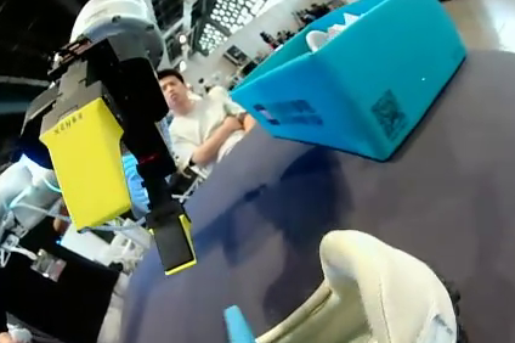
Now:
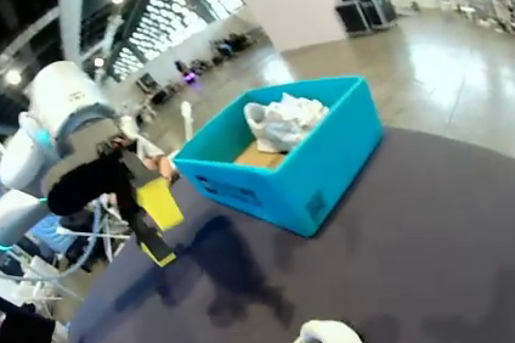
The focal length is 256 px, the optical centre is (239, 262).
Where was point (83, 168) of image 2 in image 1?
moved
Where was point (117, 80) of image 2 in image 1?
[204, 55]
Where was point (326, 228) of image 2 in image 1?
[405, 150]
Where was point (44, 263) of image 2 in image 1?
[135, 225]
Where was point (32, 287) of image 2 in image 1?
[121, 247]
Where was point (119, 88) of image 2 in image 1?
[208, 61]
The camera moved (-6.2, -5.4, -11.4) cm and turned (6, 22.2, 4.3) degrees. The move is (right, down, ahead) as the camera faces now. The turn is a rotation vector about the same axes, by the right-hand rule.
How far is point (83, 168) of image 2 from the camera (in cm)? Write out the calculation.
Match in image 1: it moved, so can't triangulate
Depth: about 20.6 cm
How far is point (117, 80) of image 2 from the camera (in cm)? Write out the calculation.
Match in image 1: (204, 55)
Lens distortion: too large to triangulate
Depth: about 521.4 cm
